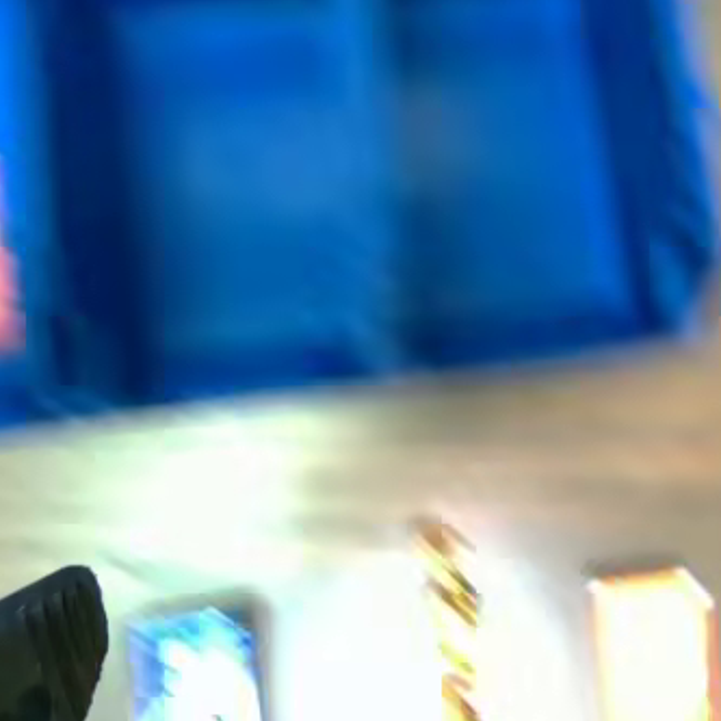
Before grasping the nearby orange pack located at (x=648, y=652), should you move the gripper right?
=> yes
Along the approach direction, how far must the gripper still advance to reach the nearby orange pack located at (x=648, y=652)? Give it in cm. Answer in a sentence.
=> Counting only the direction the gripper points, the nearby orange pack located at (x=648, y=652) is ahead of the jaw tips by 12.4 cm.
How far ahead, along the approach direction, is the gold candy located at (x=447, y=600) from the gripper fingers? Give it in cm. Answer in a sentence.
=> Ignoring sideways offset, the gold candy located at (x=447, y=600) is ahead of the fingertips along the gripper's axis by 12.8 cm.
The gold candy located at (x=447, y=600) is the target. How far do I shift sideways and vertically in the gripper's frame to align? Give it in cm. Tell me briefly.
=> It's 0.1 cm to the left and 12.6 cm down.
